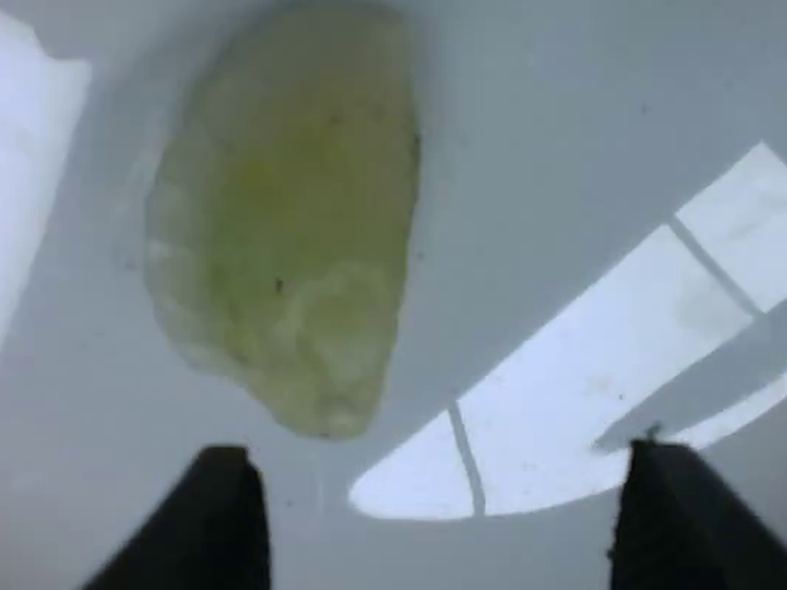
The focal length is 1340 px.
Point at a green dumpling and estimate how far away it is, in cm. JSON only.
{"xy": [285, 187], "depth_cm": 15.3}
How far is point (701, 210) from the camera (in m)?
0.181
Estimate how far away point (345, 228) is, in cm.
15.8
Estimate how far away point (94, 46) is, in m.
0.154
